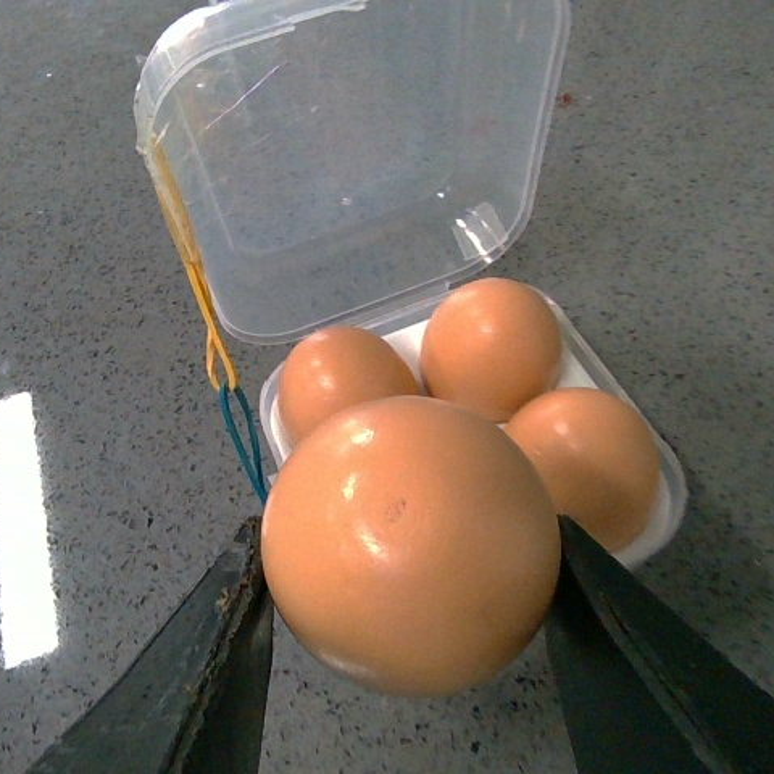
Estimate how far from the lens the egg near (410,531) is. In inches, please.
about 3.0 inches
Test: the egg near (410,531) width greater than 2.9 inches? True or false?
false
